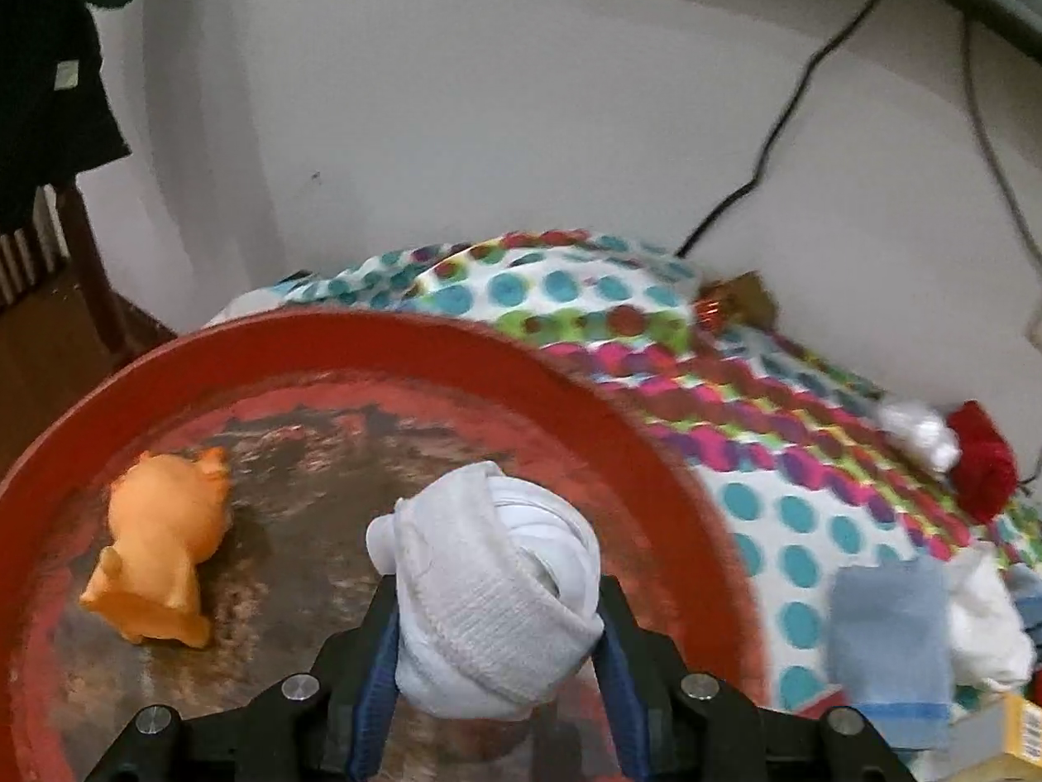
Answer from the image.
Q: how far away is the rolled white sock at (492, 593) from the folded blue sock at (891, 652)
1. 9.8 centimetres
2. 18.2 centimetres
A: 2
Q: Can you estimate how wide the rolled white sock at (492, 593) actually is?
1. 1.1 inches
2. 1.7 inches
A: 2
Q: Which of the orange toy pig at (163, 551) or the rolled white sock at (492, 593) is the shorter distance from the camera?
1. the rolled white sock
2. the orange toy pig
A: 1
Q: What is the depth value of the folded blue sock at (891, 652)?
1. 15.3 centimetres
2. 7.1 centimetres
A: 1
